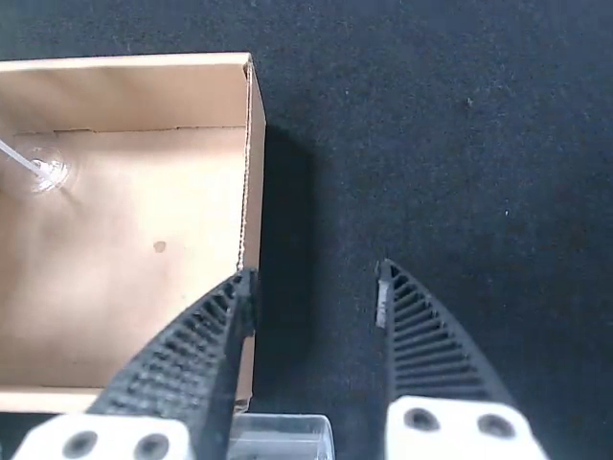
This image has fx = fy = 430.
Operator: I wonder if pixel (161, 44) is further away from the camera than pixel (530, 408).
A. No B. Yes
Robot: B
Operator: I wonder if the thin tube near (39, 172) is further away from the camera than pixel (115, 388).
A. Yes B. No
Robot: A
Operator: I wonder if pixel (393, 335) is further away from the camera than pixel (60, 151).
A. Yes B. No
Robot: B
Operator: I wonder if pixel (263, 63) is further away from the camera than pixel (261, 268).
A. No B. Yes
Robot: B
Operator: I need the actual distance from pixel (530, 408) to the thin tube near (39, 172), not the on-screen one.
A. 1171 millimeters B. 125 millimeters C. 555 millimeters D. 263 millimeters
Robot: D
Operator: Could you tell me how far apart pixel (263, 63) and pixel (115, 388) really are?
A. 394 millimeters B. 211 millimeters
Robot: B
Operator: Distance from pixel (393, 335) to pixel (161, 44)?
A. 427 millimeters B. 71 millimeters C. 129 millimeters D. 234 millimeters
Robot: D
